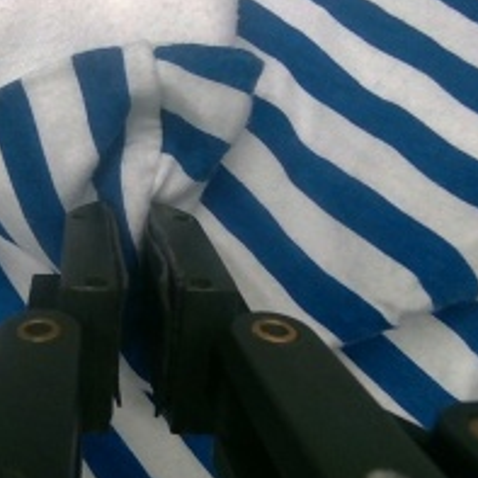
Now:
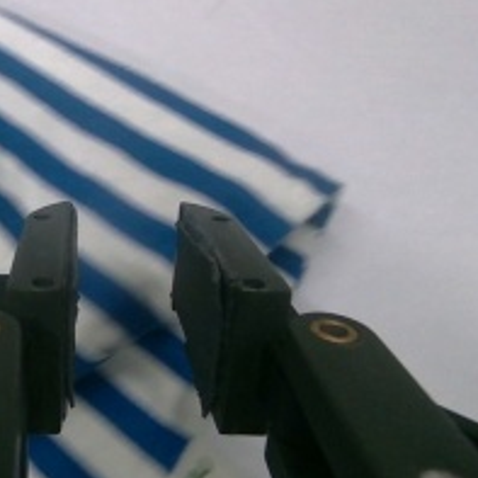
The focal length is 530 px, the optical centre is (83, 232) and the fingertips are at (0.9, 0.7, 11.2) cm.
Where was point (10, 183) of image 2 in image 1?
[277, 97]
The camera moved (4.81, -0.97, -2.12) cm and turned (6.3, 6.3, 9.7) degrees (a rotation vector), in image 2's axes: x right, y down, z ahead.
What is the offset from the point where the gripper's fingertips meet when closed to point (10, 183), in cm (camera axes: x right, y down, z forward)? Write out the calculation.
Same point in image 1: (277, 97)
Lens distortion: small
Without the rotation = (277, 97) rotated by (-6.3, -6.3, -9.7) degrees = (191, 136)
Shift in x = 191 - 10 = 181 px
Pixels from centre = 191 - 83 = 108 px
Depth = (focal length * move right - pixels from centre * move ahead) / shift = (530 * 4.81 - 108 * (-2.12)) / 181 = (2549.3 - (-228.96)) / 181 = 2778.26 / 181 = 15.3 cm
Right of the camera = (x - centre x) * depth / focal length = (10 - 83) * 15.3 / 530 = -2.1 cm
Down from the camera = (y - centre y) * depth / focal length = (183 - 232) * 15.3 / 530 = -1.4 cm
From the fingertips = (right, down, depth) - fingertips = (-2.1, -1.4, 15.3) - (0.9, 0.7, 11.2) = (-3.0, -2.1, 4.1) cm
Between the fingers? no
